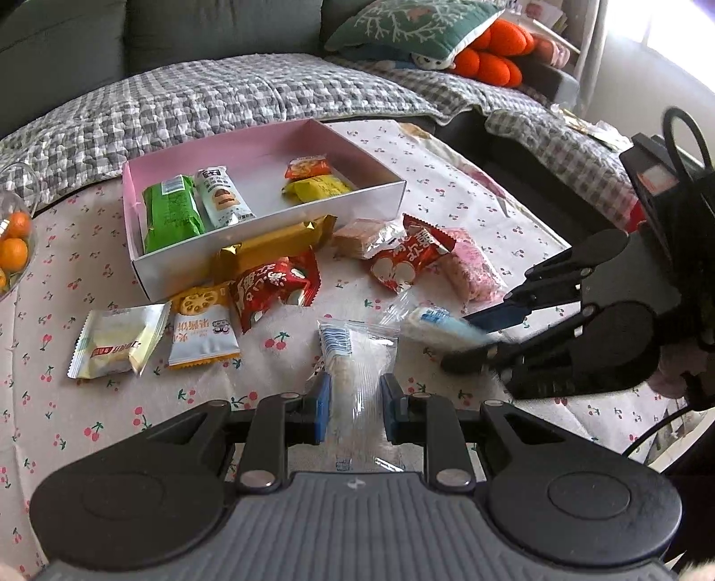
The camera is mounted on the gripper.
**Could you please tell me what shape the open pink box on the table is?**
Rectangular, with low sides

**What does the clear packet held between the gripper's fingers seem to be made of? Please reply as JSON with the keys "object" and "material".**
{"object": "clear packet", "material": "thin transparent plastic"}

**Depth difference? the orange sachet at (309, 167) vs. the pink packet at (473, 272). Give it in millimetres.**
Along the optical axis, the orange sachet at (309, 167) is offset behind the pink packet at (473, 272) by 83 millimetres.

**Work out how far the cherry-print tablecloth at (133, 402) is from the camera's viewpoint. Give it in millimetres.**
In camera coordinates, the cherry-print tablecloth at (133, 402) has a depth of 181 millimetres.

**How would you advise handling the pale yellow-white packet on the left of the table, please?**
Grip gently, without crushing it

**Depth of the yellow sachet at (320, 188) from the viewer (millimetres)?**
From the viewpoint of this photo, the yellow sachet at (320, 188) is 309 millimetres away.

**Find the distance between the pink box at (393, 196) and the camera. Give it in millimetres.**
From the lens, the pink box at (393, 196) is about 308 millimetres away.

